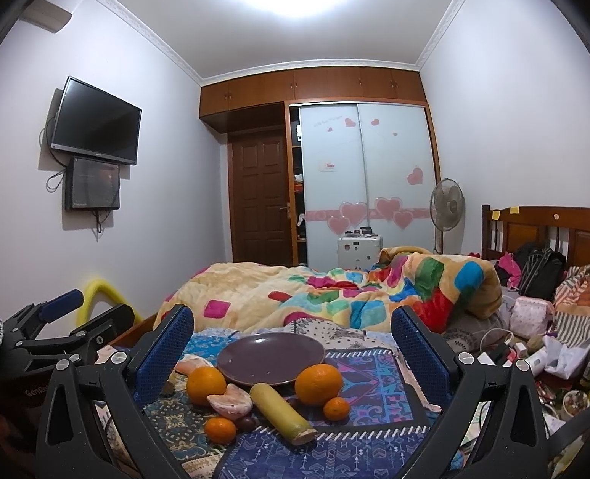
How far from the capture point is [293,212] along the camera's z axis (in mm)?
2272

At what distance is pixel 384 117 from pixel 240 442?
101.40 inches

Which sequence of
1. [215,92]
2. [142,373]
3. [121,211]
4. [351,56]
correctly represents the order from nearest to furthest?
[142,373]
[121,211]
[351,56]
[215,92]

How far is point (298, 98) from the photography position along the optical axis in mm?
2129

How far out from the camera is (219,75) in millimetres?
2158

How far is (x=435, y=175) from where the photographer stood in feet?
6.668

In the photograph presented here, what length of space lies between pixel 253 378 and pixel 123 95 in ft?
6.176

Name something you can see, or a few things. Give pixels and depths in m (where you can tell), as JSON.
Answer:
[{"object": "dark small fruit", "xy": [246, 422], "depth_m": 0.219}, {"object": "wooden headboard", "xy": [545, 226]}, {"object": "empty purple plate", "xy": [270, 358], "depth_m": 0.398}]

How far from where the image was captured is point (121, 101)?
103.3cm

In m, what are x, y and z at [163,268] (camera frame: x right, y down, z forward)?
(-1.080, 0.233, 1.723)

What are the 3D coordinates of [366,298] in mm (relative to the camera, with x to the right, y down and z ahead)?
(246, 201, 766)

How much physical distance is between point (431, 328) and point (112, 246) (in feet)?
5.524

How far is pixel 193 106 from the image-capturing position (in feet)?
7.018

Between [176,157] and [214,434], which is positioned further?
[176,157]

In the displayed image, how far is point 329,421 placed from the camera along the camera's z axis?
0.232 metres

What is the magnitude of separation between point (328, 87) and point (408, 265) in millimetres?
2080

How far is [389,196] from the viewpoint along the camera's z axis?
212.9cm

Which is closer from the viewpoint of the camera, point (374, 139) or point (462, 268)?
point (462, 268)
